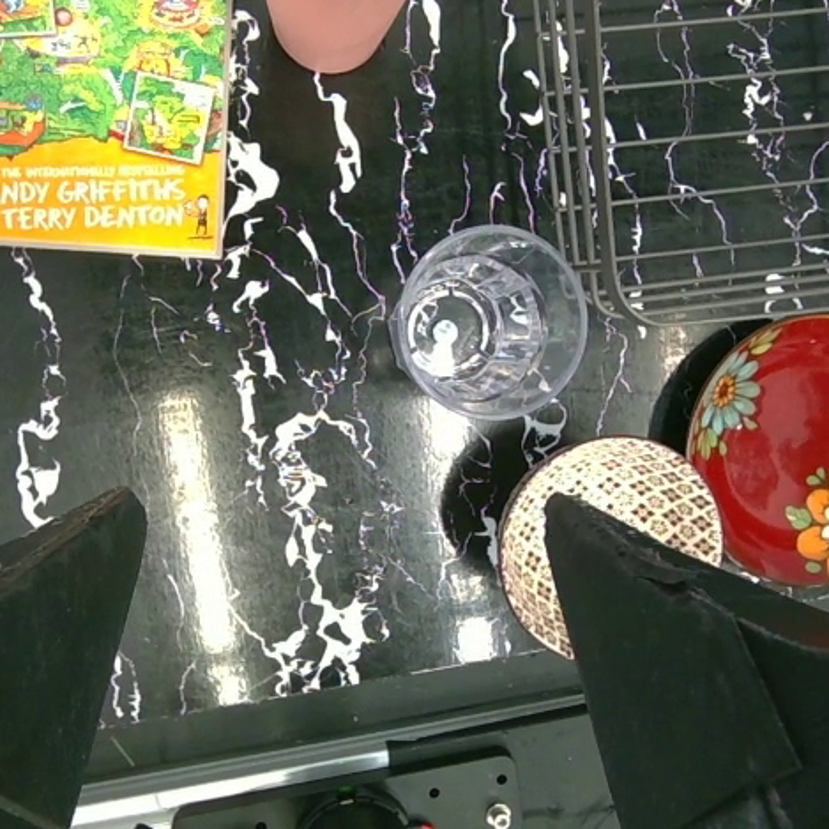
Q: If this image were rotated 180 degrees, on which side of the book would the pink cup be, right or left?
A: Left.
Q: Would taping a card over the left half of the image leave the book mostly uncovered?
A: No.
